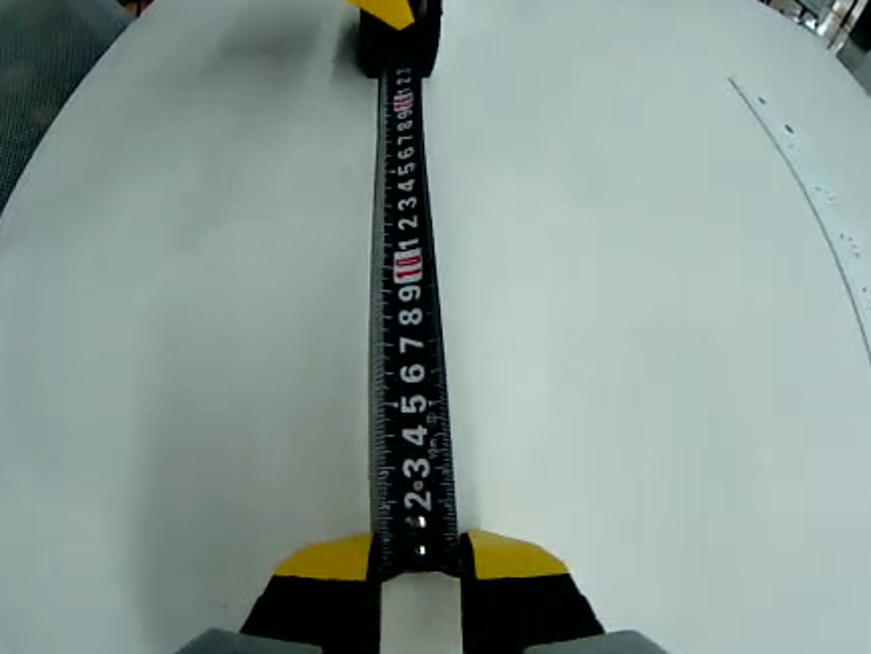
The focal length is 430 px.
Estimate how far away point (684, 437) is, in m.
0.142
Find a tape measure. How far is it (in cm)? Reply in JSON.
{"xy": [411, 459], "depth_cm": 12.3}
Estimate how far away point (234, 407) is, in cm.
14.3
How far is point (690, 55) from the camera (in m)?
0.260
